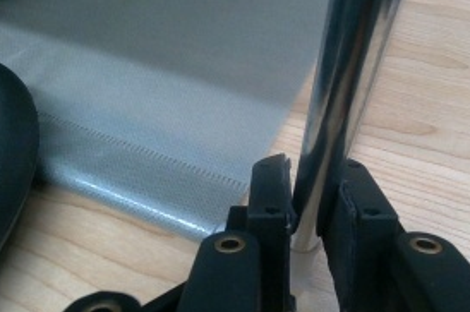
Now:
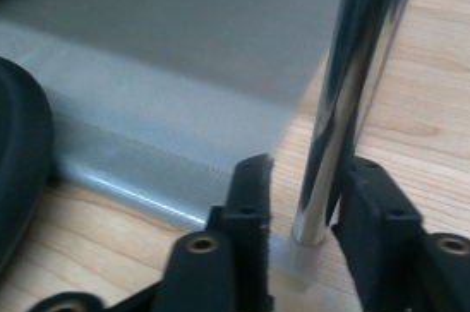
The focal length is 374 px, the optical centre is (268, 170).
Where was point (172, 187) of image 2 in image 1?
[162, 190]
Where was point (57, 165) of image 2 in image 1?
[43, 168]
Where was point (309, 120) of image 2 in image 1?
[303, 120]
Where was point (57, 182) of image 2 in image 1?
[43, 185]
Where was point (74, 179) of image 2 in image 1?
[61, 182]
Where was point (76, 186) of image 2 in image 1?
[63, 189]
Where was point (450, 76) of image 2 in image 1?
[447, 73]
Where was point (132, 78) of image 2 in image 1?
[122, 77]
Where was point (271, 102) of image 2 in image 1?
[265, 101]
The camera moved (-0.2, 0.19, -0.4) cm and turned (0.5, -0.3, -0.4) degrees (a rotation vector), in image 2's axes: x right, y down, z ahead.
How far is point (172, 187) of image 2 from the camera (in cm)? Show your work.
Same point in image 1: (162, 190)
Lens distortion: small
With the camera's turn undone = (162, 190) rotated by (-0.5, 0.3, 0.4) degrees = (164, 193)
Shift in x = 164 − 172 = -8 px, too small to triangulate
Depth by eye ≈ 14.8 cm
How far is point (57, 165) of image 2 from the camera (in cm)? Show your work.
Same point in image 1: (43, 168)
Lens distortion: small
With the camera's turn undone = (43, 168) rotated by (-0.5, 0.3, 0.4) degrees = (46, 170)
Shift in x = 46 − 57 = -11 px
Pixels from centre = 46 − 268 = -222 px
Depth = (focal length × move right − pixels from centre × move ahead) ÷ shift = (374 × (-0.2) − (-222) × (-0.4)) ÷ (-11) = (-74.8 − 88.8) ÷ (-11) = -163.6 ÷ (-11) = 14.9 cm
